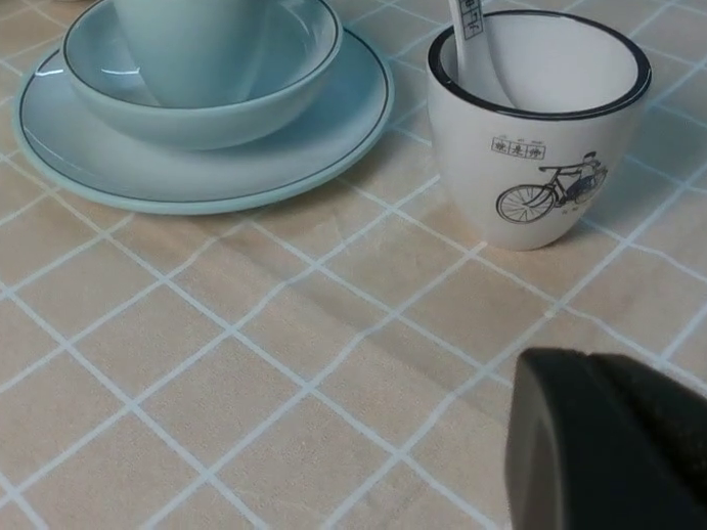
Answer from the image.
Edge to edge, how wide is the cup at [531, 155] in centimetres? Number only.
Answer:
6.9
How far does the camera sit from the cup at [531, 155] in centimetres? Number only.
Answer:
31.8
